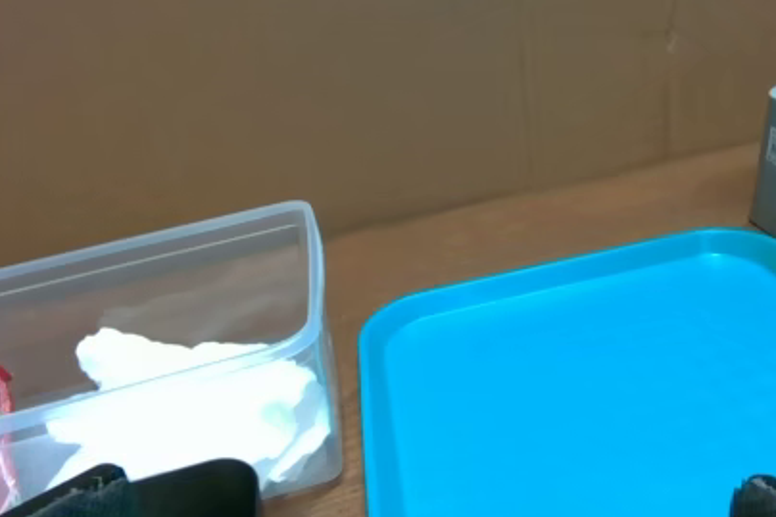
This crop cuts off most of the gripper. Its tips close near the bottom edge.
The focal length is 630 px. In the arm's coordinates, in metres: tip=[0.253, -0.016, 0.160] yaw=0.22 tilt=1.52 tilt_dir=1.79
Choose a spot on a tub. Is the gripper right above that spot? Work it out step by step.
Tub: pixel (206, 248)
Spot straight below the gripper: below the picture
Gap right in the picture ~ -0.172 m
Gap up in the picture ~ 0.319 m
Picture right, in the arm's axes = (cos(yaw), sin(yaw)) = (cos(0.22), sin(0.22)) = (0.976, 0.218)
Picture up, in the arm's axes = (-sin(yaw), cos(yaw)) = (-0.218, 0.976)
Move = gap right * picture right + gap up * picture up = -0.172 * (0.976, 0.218) + 0.319 * (-0.218, 0.976) = (-0.237, 0.274) m
Goal = tip + move = (0.253, -0.016) + (-0.237, 0.274) = (0.016, 0.258) m
Distance to move = sqrt((-0.237)**2 + 0.274**2) = 0.362 m
Lined up (within 0.02 m)? 0.362 >= 0.02, so no
